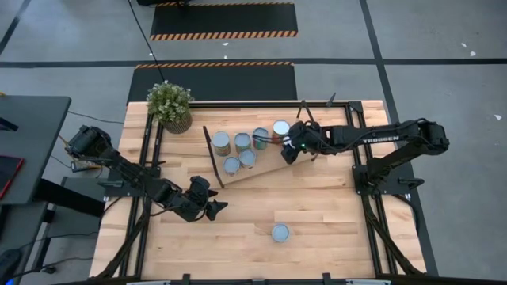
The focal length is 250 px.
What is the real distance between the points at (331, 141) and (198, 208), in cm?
49.4
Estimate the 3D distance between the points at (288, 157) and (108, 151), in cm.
54.3
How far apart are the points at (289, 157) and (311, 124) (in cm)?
15.0
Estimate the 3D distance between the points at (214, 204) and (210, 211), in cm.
2.5
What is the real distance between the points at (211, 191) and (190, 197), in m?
0.13
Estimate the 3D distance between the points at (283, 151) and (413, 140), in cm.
37.6
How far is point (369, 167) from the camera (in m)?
0.92
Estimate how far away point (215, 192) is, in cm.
96.5
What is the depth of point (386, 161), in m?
0.85
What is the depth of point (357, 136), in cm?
71.7
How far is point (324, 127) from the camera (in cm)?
77.1
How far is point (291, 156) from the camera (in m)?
0.86
